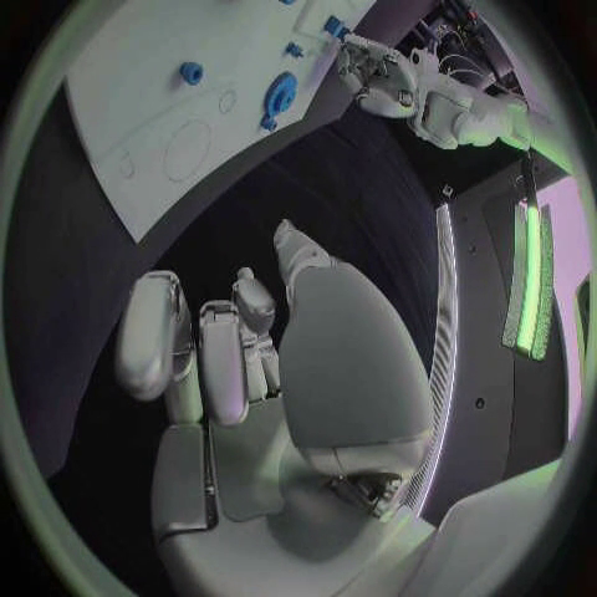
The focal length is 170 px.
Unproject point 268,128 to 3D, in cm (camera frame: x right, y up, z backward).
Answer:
(-4.2, 21.7, -21.2)

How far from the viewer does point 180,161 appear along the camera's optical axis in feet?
0.439

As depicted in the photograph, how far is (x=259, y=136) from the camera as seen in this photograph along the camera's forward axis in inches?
9.08

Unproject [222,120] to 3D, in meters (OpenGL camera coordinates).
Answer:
(-0.085, 0.167, -0.141)

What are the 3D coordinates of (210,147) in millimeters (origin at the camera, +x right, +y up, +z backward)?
(-105, 152, -161)

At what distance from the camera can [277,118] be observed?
23.7 centimetres

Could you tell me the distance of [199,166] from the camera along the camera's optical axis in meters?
0.167

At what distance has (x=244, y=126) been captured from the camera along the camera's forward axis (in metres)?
0.182

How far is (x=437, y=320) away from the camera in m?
1.622

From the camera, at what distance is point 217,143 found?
0.542 feet

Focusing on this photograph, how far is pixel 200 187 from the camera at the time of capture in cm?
20.8

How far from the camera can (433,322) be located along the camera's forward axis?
1518 mm
